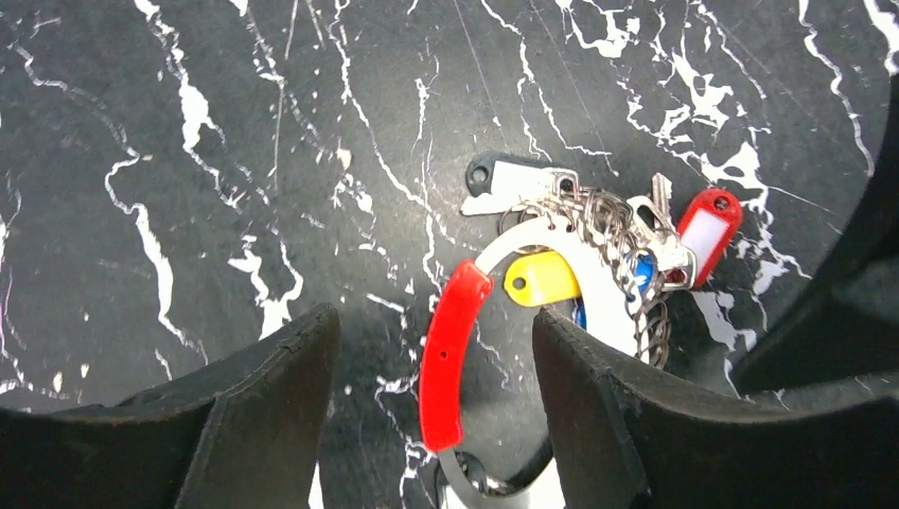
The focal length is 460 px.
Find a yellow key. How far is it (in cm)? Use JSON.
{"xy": [541, 283], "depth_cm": 19.8}
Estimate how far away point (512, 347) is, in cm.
20.2
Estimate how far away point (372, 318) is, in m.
0.20
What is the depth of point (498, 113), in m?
0.20
